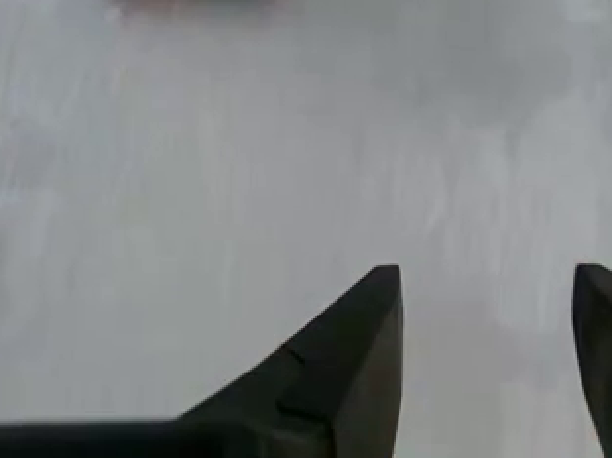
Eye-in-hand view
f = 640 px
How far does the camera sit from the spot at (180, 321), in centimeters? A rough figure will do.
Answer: Approximately 38 centimeters.
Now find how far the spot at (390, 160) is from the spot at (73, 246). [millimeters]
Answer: Approximately 190 millimeters.
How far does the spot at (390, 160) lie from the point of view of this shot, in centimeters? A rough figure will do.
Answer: Approximately 36 centimeters.
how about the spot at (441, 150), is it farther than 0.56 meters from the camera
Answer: No.
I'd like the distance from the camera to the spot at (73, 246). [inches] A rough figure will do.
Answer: Approximately 16 inches.
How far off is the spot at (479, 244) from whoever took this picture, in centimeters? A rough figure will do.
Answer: Approximately 34 centimeters.
